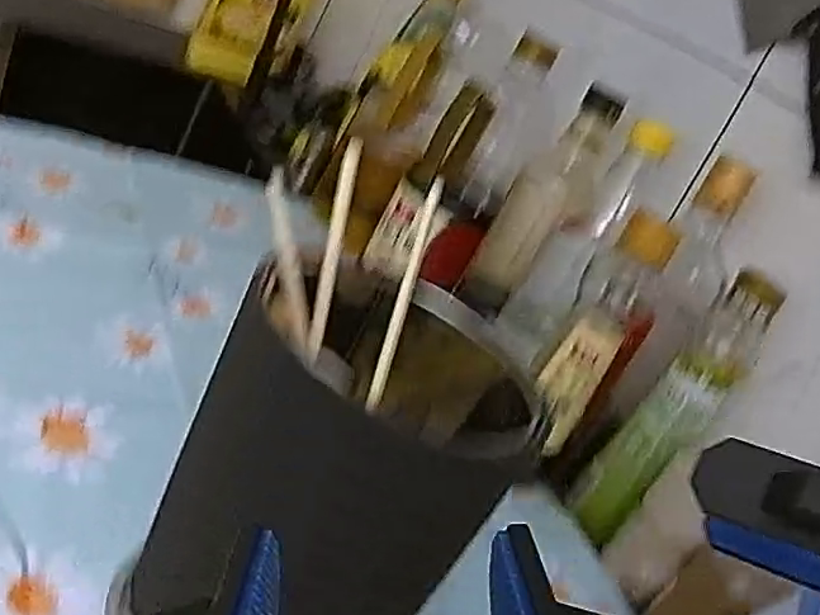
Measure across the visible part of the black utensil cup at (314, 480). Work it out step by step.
Physical span ≈ 9.7 cm
Edges: (205, 394), (439, 580)
Span in the image = sqrt((439 - 205)^2 + (580 - 394)^2) = 299 px
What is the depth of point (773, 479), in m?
0.16
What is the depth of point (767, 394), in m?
0.47
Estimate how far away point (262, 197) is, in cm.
75.9
